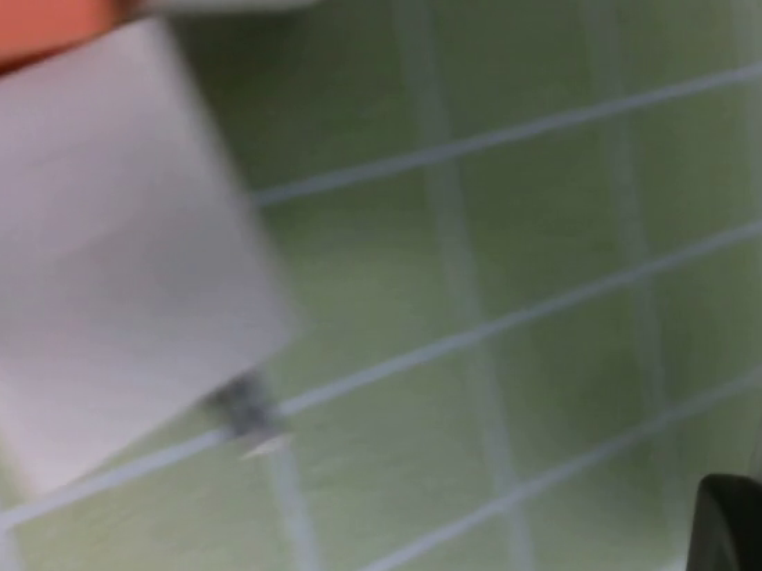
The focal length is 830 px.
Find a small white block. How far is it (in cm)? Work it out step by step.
Pixel: (126, 251)
Opposite edges: (47, 62), (161, 423)
Apparent size = √((161 - 47)² + (423 - 62)²) = 379 px
Real size ≈ 5.4 cm
Distance = focal length · real size / apparent size = 830 · 5.4 / 379 = 11.8 cm
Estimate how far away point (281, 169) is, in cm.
16.5
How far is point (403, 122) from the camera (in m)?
0.18
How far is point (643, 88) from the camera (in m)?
0.21
